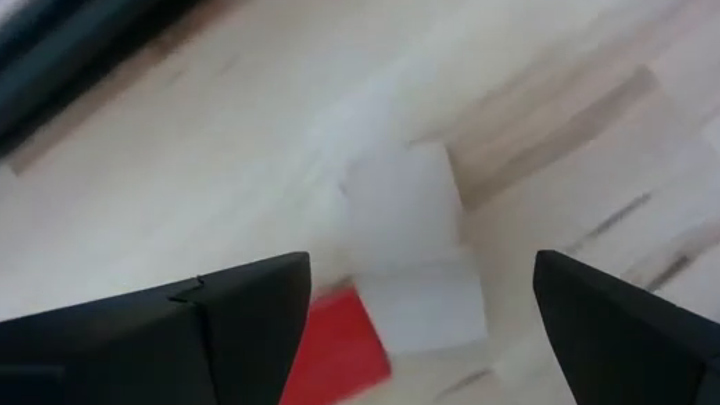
I'd like the distance from the camera to the spot at pixel (343, 391). (Unit: centimetres) No need to be exact. Answer in JSON.
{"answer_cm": 13}
By how much does the camera's distance to the spot at pixel (68, 24) exceed its distance to the spot at pixel (115, 402)? (Unit: centimetres) No need to be exact. Answer in JSON.
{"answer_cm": 8}
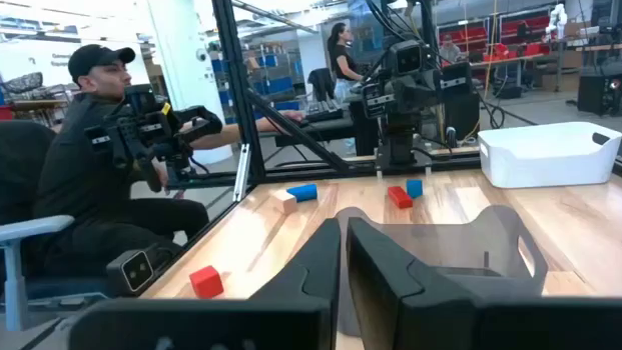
I'd like the distance from the camera to the spot at pixel (322, 109). (Unit: centimetres) No need to be exact. Answer in JSON.
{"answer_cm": 130}
By how much does the camera's distance to the spot at pixel (6, 37) exceed its distance to the spot at pixel (502, 149)? (Unit: centimetres) No need to be exact. Answer in JSON.
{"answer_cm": 274}
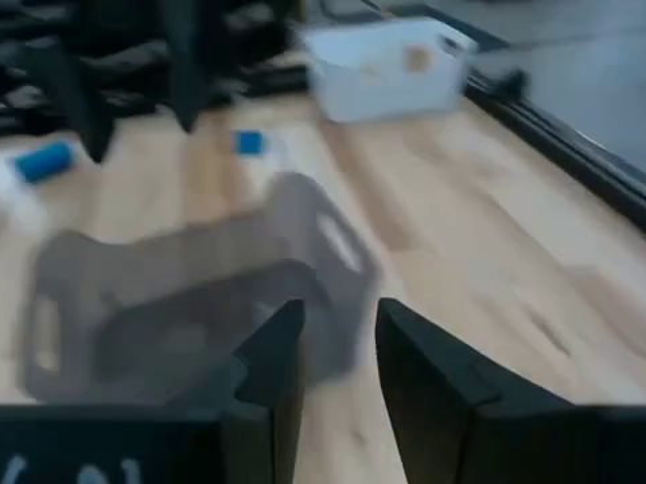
I'd like the distance from the camera to the spot at pixel (86, 213). (Unit: centimetres) No need to be exact. Answer in JSON.
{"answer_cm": 44}
By how much does the camera's distance to the spot at pixel (150, 180) exceed its distance to the spot at pixel (638, 319)? (Unit: centimetres) No need to be exact. Answer in JSON.
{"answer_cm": 16}
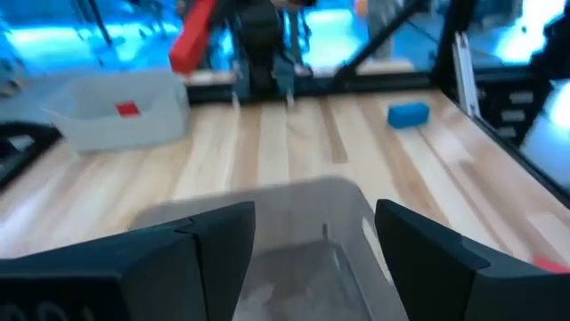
I'd like the distance from the camera to the spot at pixel (368, 265). (Unit: centimetres) No need to be exact. Answer in JSON.
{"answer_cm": 29}
By how much does the camera's distance to the spot at pixel (57, 32) exceed its distance to the spot at pixel (414, 155)? (Unit: centimetres) No need to be exact. Answer in JSON.
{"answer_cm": 347}
